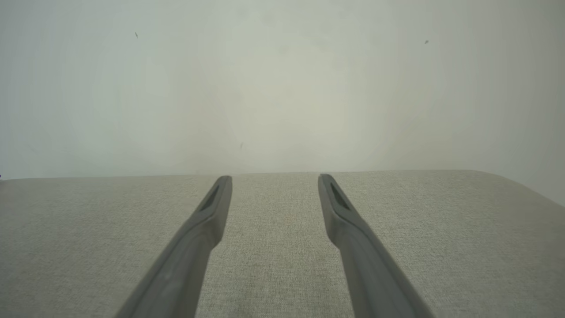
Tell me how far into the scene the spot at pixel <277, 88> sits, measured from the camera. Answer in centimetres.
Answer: I'd estimate 44.7 cm.
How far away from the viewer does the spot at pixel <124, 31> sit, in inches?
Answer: Estimated at 16.9 in.
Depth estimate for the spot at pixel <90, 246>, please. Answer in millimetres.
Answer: Its depth is about 196 mm.
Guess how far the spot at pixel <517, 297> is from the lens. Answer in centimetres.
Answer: Maybe 15.5 cm.
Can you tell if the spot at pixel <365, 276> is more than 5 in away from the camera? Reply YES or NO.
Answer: NO
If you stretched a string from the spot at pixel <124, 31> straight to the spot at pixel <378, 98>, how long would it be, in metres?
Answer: Around 0.541 m, point to point.
